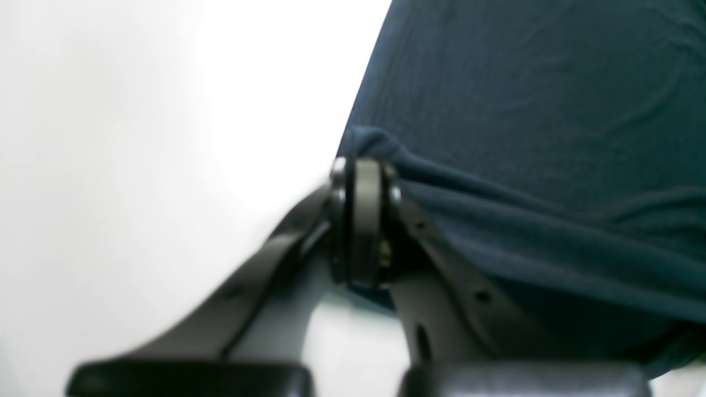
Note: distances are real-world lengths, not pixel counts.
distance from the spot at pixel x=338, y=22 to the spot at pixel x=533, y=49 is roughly 0.148 meters
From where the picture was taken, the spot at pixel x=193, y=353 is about 0.048 meters away.
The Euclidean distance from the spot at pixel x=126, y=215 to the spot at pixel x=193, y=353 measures 0.138 meters.
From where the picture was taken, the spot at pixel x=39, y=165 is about 0.144 meters away.
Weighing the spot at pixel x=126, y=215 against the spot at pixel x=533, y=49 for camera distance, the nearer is the spot at pixel x=126, y=215.
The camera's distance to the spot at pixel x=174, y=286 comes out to 0.153 meters.
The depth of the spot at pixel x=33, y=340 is 0.138 meters.
